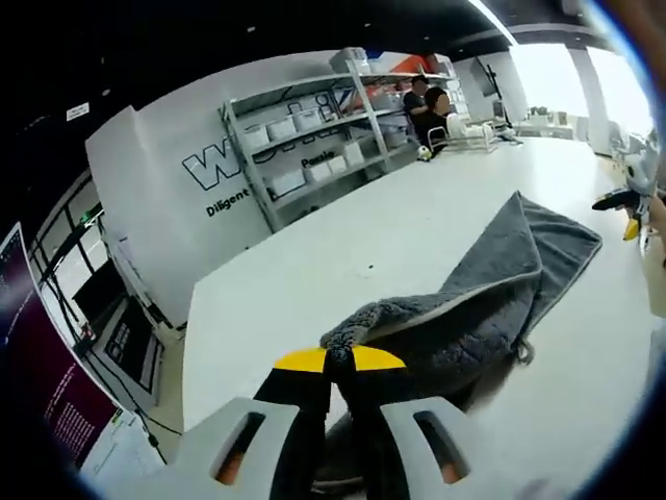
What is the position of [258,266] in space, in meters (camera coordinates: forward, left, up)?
(0.696, 0.258, -0.054)

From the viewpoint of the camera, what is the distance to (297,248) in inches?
27.72

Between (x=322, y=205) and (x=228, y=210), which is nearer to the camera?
(x=228, y=210)

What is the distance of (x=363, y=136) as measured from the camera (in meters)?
2.86

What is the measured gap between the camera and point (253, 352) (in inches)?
13.80

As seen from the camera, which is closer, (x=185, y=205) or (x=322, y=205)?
(x=185, y=205)

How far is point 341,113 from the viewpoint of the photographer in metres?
2.73

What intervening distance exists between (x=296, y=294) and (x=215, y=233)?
220.5 centimetres

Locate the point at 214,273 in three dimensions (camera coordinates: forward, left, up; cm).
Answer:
(81.3, 50.6, -9.8)

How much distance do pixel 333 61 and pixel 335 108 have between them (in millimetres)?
749

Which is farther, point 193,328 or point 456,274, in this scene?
point 193,328

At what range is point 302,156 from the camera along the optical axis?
8.591ft

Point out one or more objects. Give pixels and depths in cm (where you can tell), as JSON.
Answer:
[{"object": "grey towel", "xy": [489, 286]}, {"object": "person", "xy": [424, 105]}, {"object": "white table", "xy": [312, 282], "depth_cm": 49.2}, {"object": "dish rack", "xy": [468, 134], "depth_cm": 101.7}]

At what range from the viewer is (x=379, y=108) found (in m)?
2.69

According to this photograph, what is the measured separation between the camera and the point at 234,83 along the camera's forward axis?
1.93 meters

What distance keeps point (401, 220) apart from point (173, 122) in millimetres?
2667

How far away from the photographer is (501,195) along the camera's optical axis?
1.680 ft

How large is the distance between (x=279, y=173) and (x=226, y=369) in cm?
251.1
